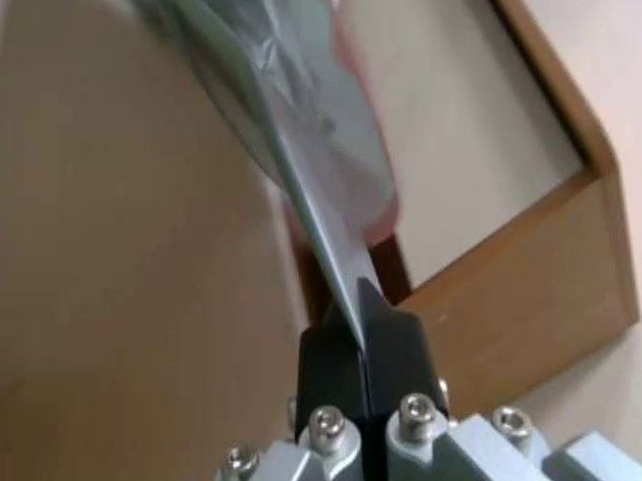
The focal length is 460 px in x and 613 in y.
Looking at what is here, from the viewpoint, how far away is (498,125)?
370 millimetres

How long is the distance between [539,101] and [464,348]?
189mm

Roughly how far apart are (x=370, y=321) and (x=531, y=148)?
0.930ft

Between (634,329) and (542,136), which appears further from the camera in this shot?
(634,329)

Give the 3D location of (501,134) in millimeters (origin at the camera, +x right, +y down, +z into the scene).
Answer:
(145, -64, 366)

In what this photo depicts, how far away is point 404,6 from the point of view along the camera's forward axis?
464 millimetres

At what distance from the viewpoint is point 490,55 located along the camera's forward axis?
39.0 cm

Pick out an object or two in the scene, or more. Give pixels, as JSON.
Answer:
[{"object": "bag", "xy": [282, 64]}]

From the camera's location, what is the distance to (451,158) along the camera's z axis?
0.389m

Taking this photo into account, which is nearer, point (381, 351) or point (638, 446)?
point (381, 351)

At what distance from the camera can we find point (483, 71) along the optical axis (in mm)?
390

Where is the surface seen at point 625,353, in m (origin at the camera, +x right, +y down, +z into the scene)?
(0.368, 0.102, 0.546)

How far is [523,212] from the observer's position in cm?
34.4

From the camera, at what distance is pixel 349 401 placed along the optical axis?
9.7 centimetres

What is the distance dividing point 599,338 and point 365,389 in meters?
0.549

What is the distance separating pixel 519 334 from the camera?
46.5 centimetres

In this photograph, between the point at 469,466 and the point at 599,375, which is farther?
the point at 599,375

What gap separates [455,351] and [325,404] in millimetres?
382
